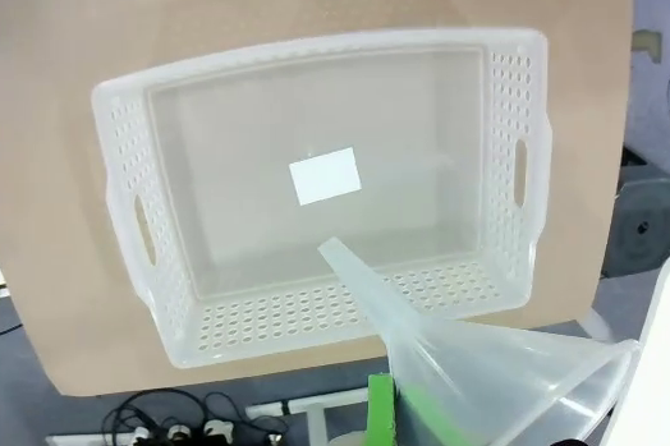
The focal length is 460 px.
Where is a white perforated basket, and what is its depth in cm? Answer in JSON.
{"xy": [428, 118], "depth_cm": 34.3}
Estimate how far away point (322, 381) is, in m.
1.590
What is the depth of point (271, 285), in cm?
38.9
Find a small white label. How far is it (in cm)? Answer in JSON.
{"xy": [329, 175], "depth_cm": 35.0}
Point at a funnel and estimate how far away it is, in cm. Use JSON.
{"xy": [482, 390], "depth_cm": 12.4}
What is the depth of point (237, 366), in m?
0.417
